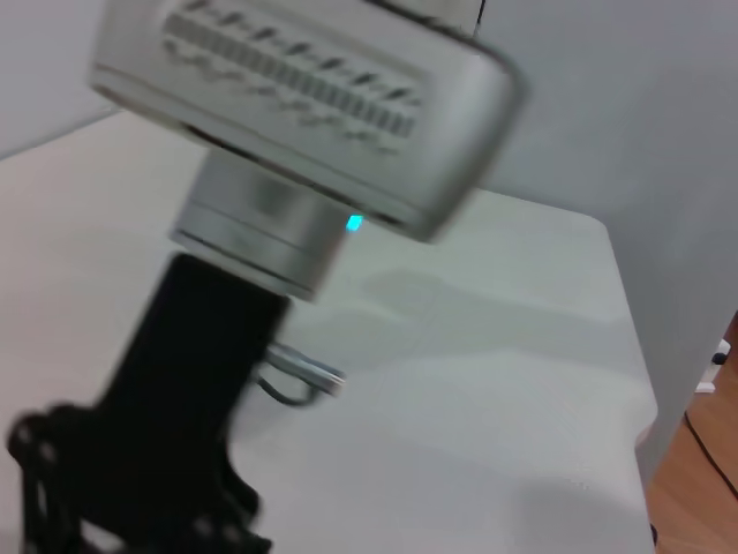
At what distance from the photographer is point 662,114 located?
79.7 centimetres

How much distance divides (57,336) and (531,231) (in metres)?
0.511

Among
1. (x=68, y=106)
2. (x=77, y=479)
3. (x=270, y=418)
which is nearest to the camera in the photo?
(x=77, y=479)

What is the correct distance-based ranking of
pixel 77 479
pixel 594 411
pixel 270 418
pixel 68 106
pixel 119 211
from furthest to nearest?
pixel 68 106 > pixel 119 211 > pixel 594 411 > pixel 270 418 > pixel 77 479

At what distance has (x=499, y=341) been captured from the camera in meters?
0.559

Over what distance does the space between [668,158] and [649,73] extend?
0.101 m

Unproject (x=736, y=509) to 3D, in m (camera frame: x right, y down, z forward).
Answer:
(0.873, 0.535, 1.649)

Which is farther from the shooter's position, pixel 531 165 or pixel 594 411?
pixel 531 165

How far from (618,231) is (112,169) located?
0.589m

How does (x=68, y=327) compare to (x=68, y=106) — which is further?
(x=68, y=106)

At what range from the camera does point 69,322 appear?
47.4cm

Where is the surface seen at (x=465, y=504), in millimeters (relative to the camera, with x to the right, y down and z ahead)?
(58, 125, 393)

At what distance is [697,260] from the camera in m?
0.862

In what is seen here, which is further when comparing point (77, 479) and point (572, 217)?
point (572, 217)

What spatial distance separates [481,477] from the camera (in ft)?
1.363

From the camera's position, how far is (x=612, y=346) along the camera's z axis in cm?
58.5

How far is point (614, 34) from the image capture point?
2.530 ft

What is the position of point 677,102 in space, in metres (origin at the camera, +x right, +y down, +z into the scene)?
(0.351, -0.198, 0.788)

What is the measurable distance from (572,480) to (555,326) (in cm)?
19.2

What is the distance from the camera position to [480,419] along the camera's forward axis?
0.464 m

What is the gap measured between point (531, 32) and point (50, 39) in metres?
0.504

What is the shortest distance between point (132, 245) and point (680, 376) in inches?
28.44

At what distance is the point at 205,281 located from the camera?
24.1cm
